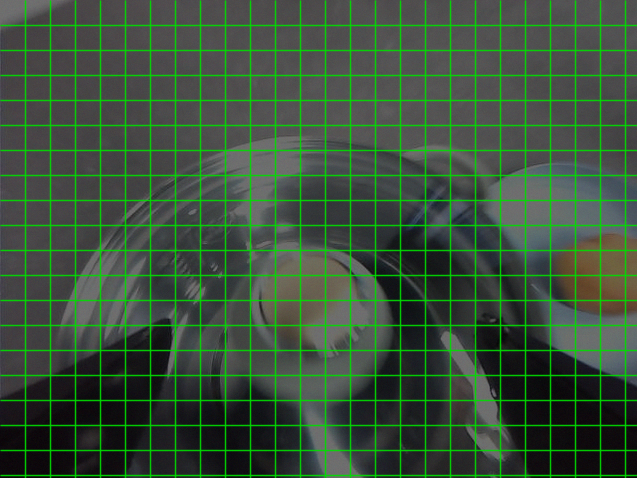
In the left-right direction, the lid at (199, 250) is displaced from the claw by 0.078 m to the left.
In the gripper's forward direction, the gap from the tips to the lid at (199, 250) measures 0.145 m.
